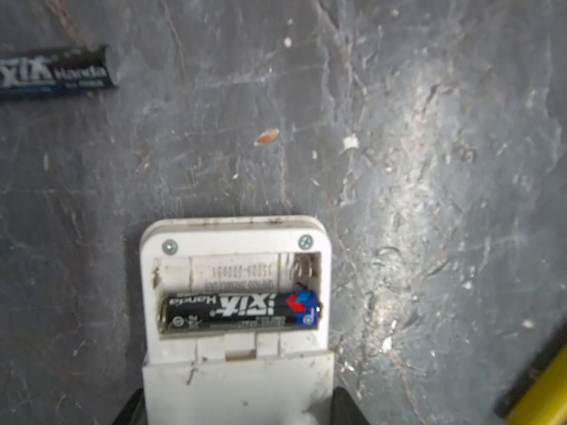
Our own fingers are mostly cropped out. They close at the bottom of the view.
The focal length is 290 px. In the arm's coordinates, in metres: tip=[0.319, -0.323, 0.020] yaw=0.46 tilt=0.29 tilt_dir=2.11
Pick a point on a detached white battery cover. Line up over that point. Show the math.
Detached white battery cover: at (239, 388)
Spot straight below the gripper: (237, 410)
Offset right in the image ~ 0.000 m
Offset up in the image ~ 0.014 m
Image right, in the arm's axes = (cos(yaw), sin(yaw)) = (cos(0.46), sin(0.46)) = (0.896, 0.444)
Image up, in the arm's axes = (-sin(yaw), cos(yaw)) = (-0.444, 0.896)
Move = offset right * image right + offset up * image up = 0.000 * (0.896, 0.444) + 0.014 * (-0.444, 0.896) = (-0.006, 0.013) m
New position = tip + move = (0.319, -0.323) + (-0.006, 0.013) = (0.313, -0.310) m
Length of the move = sqrt((-0.006)**2 + 0.013**2) = 0.014 m
Already lined up (within 0.02 m)? 0.014 < 0.02, so yes
